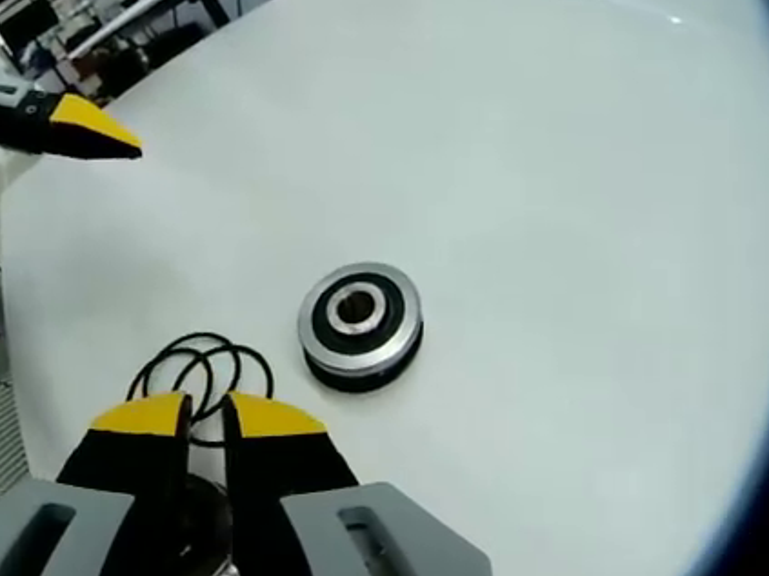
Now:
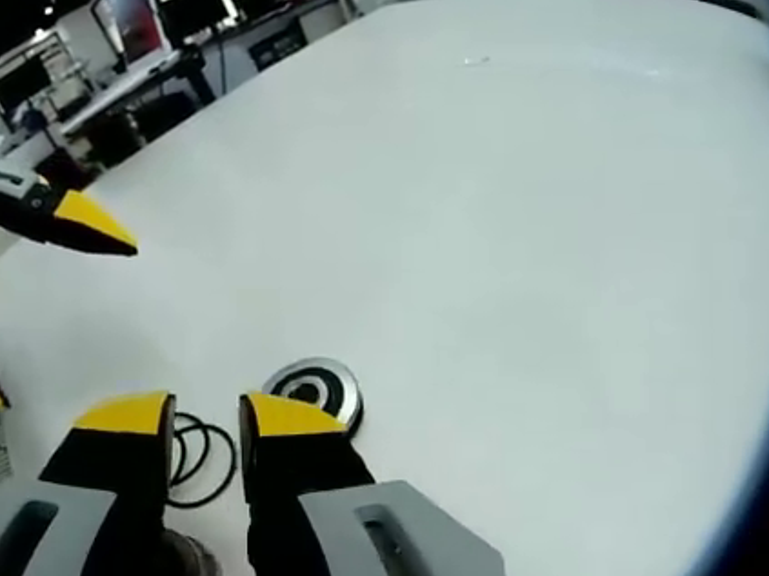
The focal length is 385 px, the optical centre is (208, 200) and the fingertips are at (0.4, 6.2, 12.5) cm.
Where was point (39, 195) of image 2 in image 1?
[33, 101]
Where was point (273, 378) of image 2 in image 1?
[316, 289]
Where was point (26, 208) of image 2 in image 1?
[20, 116]
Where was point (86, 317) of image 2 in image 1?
[92, 234]
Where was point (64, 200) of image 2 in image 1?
[61, 104]
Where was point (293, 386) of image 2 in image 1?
[343, 294]
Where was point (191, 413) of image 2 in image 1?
[218, 333]
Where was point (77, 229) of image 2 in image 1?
[75, 134]
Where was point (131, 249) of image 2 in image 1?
[136, 151]
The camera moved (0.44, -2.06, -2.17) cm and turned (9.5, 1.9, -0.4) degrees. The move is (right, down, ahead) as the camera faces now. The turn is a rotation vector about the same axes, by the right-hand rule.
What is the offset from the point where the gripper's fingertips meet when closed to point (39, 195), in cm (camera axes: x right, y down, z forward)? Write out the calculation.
In image 1: (33, 101)
Lens distortion: too large to triangulate
Estimated depth ≈ 19.6 cm
Right of the camera ≈ -9.2 cm
Down from the camera ≈ -0.3 cm
Offset = (right, down, depth) - fingertips = (-9.2, -0.3, 19.6) - (0.4, 6.2, 12.5) = (-9.6, -6.5, 7.1) cm
Between the fingers? no
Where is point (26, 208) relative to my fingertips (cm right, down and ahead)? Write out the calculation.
In image 1: (20, 116)
Lens distortion: too large to triangulate
Estimated depth ≈ 19.1 cm
Right of the camera ≈ -9.8 cm
Down from the camera ≈ 0.4 cm
Offset = (right, down, depth) - fingertips = (-9.8, 0.4, 19.1) - (0.4, 6.2, 12.5) = (-10.2, -5.8, 6.6) cm
Between the fingers? no
